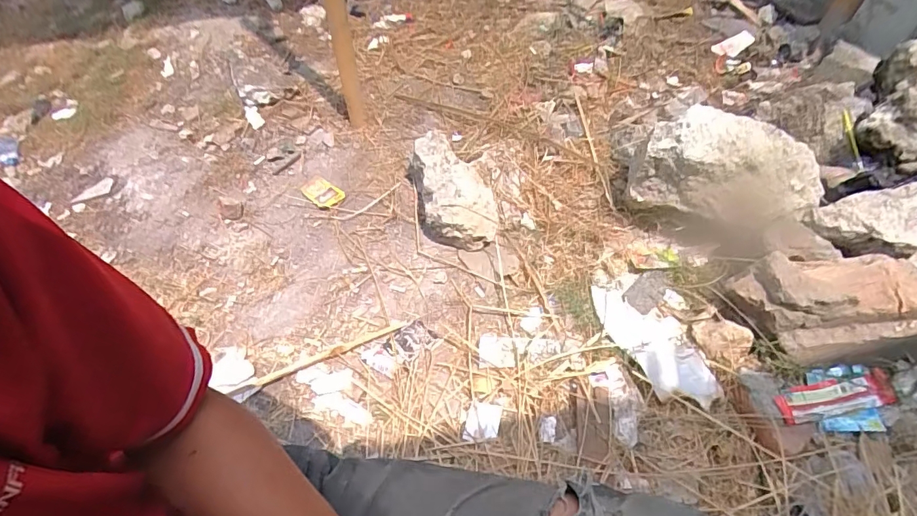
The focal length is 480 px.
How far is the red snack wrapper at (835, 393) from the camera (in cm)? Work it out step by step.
Edges: (777, 408), (891, 383)
Real size ≈ 19.3 cm
Apparent size = √((891 - 777)² + (408 - 383)²) = 117 px
Distance from the camera = focal length × real size / apparent size = 480 × 19.3 / 117 = 79.2 cm
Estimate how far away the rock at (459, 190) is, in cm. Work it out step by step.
Edges: (435, 130), (468, 250)
Real size ≈ 28.5 cm
Apparent size = √((468 - 435)² + (250 - 130)²) = 124 px
Distance from the camera = focal length × real size / apparent size = 480 × 28.5 / 124 = 110.3 cm
